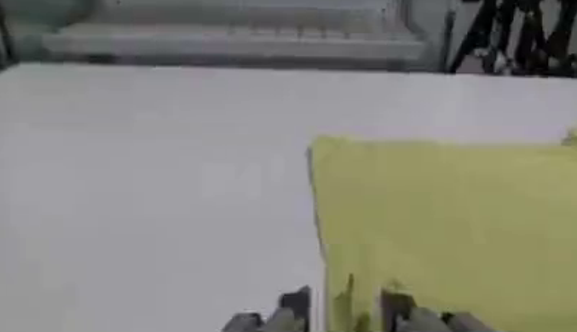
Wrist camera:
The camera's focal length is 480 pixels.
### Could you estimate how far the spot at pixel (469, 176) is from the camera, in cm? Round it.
42 cm

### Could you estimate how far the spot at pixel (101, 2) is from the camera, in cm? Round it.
143 cm

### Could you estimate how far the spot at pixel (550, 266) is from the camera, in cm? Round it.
30 cm

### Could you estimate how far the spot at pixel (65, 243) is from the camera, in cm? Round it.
34 cm

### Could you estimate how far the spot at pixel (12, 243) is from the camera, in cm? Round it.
34 cm

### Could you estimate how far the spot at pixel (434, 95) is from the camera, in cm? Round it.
61 cm

